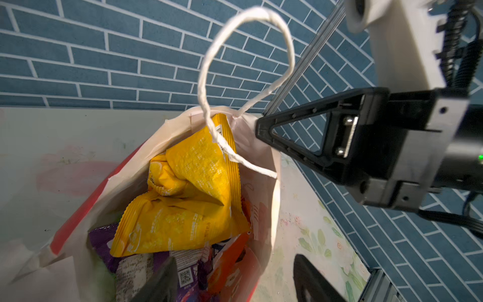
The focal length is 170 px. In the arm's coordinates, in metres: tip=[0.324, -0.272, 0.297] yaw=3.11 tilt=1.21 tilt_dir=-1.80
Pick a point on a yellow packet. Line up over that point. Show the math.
Yellow packet: pixel (195, 218)
Going straight down, the gripper lands at: (155, 301)
Error right in the picture ≈ -0.010 m (measured in the arm's xy plane; from this camera angle, the point appears right of the landing spot)
Error up in the picture ≈ 0.044 m
Picture right, in the arm's axes = (cos(yaw), sin(yaw)) = (cos(3.11), sin(3.11)) = (-1.000, 0.032)
Picture up, in the arm's axes = (-sin(yaw), cos(yaw)) = (-0.032, -1.000)
Move = error right × picture right + error up × picture up = -0.010 × (-1.000, 0.032) + 0.044 × (-0.032, -1.000) = (0.009, -0.044) m
Target = tip + move = (0.324, -0.272) + (0.009, -0.044) = (0.333, -0.316) m
Distance to move = √(0.009² + (-0.044)²) = 0.045 m
Lined up to begin with (within 0.02 m)? 0.045 ≥ 0.02, so no
